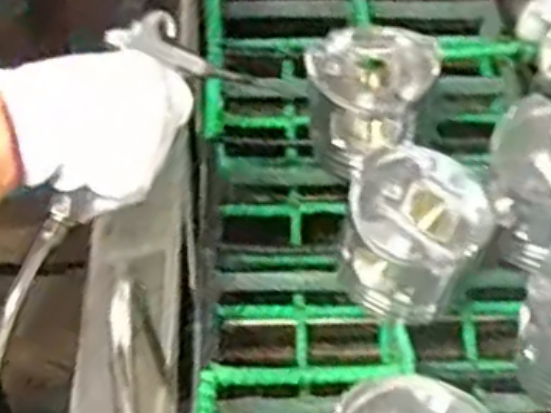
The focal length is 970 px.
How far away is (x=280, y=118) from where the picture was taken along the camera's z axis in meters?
1.086

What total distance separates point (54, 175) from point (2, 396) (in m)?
0.622

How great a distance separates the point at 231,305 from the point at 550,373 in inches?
11.98

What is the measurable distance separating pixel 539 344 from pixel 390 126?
0.810 ft

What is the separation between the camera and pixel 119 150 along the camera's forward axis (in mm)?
632

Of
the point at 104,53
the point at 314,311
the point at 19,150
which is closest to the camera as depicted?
the point at 19,150

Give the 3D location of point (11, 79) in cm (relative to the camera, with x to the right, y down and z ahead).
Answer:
(-16.2, -7.7, 61.6)

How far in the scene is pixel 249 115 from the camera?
1.077 m

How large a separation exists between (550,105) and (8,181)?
45.9 centimetres

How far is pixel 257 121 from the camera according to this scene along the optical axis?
1.077 m

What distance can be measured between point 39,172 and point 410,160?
0.979ft

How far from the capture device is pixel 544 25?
806mm

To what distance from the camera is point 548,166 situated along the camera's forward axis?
827 millimetres

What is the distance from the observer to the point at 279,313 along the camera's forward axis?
2.946 feet

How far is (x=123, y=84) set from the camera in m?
0.649

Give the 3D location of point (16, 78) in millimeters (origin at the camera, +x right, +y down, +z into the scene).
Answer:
(-159, -78, 617)

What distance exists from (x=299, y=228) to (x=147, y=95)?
1.158 ft

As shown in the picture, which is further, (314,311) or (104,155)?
(314,311)

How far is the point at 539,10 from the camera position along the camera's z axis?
0.809m

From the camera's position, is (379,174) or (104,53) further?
(379,174)

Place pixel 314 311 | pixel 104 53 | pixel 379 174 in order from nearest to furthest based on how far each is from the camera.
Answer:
pixel 104 53 → pixel 379 174 → pixel 314 311

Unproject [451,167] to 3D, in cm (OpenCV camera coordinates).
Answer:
(13.7, -2.9, 75.3)
